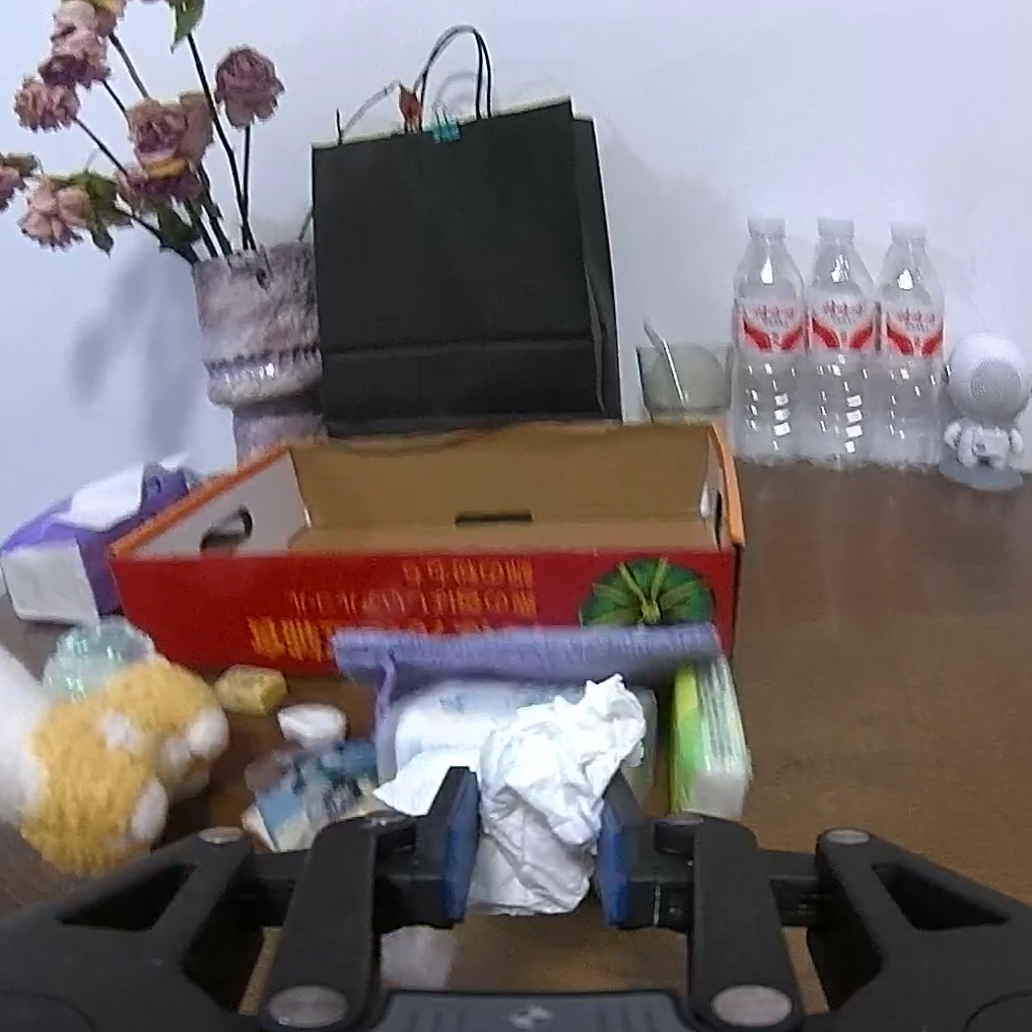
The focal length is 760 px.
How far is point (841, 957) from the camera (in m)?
0.074
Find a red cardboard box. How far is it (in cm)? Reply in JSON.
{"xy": [522, 523], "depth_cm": 55.0}
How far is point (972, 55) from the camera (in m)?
0.454
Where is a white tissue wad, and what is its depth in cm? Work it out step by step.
Location: (550, 765)
Edge pixels: (499, 912), (578, 700)
Apparent span = √((578 - 499)² + (912 - 700)²) = 226 px
True span ≈ 4.3 cm
Depth = focal length · true span / apparent span = 760 · 4.3 / 226 = 14.5 cm
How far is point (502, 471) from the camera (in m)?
0.537
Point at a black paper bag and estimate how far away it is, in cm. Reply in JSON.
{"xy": [466, 289], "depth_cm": 58.3}
